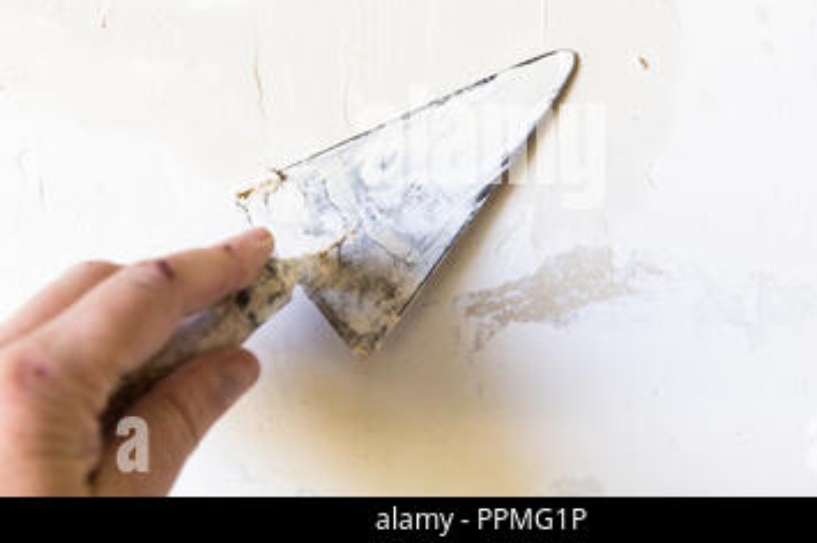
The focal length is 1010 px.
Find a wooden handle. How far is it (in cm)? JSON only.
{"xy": [212, 330], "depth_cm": 40.5}
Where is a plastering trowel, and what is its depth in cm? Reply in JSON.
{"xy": [376, 212], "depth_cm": 46.2}
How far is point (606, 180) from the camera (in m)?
0.468
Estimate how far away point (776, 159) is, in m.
0.467
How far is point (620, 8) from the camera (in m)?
0.465
